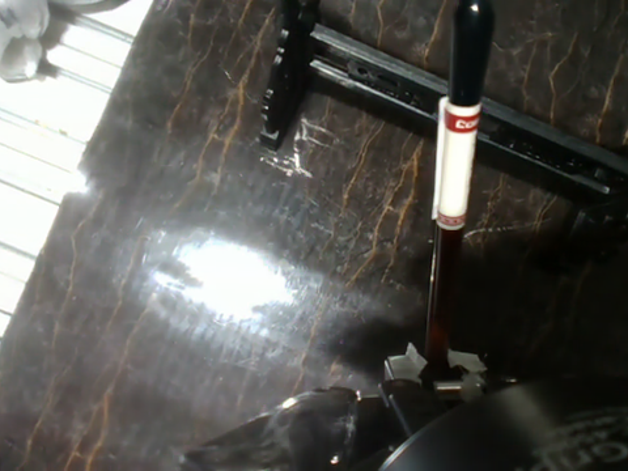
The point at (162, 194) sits 0.46 meters from the camera.
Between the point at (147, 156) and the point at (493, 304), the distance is 0.29 meters.
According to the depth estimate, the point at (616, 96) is 0.47 meters from the camera.
